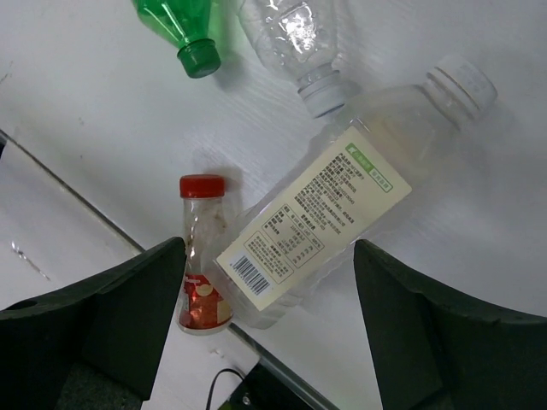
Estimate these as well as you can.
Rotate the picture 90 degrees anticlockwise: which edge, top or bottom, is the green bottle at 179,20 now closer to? bottom
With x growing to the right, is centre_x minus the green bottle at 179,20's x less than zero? no
